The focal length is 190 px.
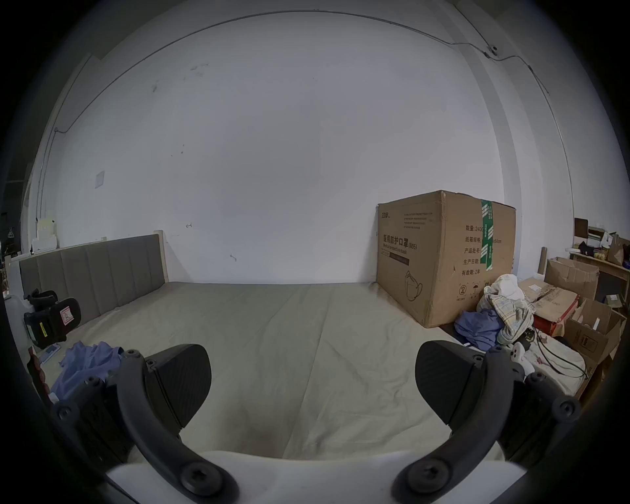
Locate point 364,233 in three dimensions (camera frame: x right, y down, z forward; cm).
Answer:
(30.9, -11.9, 114.3)

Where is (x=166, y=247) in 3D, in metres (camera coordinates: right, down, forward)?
(-1.098, -0.037, 1.093)

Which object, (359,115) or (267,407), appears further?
(359,115)

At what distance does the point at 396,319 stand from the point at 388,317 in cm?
3.4

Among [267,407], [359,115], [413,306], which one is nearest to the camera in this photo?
[267,407]

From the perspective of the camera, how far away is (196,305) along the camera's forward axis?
76.9 centimetres

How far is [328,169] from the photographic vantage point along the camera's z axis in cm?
107.1

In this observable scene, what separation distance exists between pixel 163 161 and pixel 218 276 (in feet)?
3.28

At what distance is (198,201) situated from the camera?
106.6cm

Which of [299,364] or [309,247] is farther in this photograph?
[309,247]

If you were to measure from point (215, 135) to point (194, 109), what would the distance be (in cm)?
38.2

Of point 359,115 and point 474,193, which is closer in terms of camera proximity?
point 359,115

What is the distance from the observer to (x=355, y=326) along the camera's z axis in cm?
63.8

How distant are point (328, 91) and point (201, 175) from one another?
104.5 cm

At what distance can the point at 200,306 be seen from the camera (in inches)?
29.96

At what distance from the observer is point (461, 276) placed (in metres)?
0.55

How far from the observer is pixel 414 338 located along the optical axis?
528mm

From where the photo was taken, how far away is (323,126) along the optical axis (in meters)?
1.02

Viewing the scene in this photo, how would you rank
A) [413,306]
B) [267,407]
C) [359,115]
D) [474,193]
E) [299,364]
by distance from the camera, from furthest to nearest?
[474,193], [359,115], [413,306], [299,364], [267,407]

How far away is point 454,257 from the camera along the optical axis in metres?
0.54

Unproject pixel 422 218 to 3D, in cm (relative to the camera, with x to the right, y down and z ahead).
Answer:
(41.4, -13.4, 63.7)

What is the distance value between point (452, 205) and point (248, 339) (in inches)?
32.48

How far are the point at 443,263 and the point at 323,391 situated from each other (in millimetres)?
540
